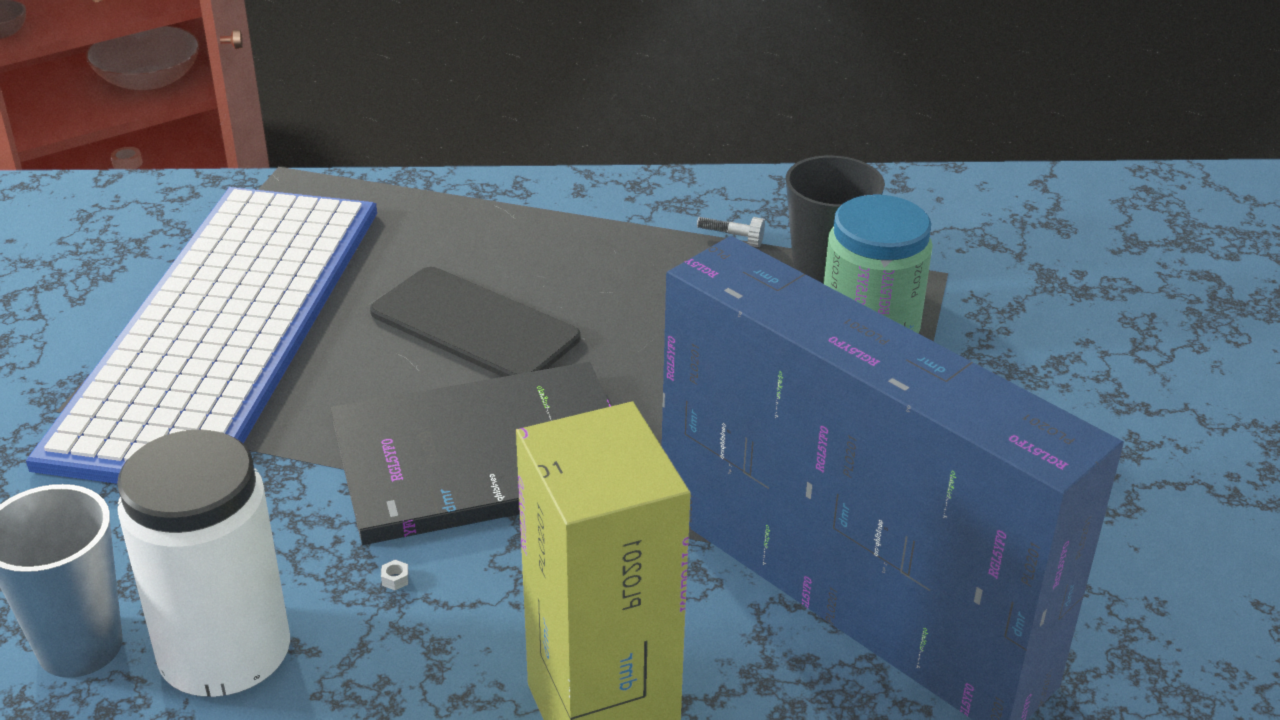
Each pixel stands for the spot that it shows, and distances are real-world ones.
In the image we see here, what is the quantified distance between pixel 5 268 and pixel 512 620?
22.41 inches

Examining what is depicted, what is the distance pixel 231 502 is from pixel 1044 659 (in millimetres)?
452

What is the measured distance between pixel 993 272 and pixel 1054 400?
165mm

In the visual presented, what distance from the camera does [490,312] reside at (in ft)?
3.92

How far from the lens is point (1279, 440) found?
1.10m

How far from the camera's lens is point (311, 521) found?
1.02 meters

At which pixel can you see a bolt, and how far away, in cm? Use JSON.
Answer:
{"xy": [737, 228], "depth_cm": 128.1}

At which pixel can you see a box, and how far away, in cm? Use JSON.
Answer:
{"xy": [602, 567], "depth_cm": 76.7}

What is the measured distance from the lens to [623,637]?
803 millimetres

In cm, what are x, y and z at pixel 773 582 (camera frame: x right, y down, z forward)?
(8.3, 13.9, 97.8)

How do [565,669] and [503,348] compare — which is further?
[503,348]

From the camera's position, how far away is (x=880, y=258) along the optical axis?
44.10 inches

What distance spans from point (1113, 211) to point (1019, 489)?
2.031 ft

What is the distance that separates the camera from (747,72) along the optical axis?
2960 mm

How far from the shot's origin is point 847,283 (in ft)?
3.74

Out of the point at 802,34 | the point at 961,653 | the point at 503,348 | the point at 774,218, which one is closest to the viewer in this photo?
the point at 961,653

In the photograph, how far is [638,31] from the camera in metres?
3.10

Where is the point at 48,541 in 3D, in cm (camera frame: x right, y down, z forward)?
(-34.6, 10.6, 91.5)
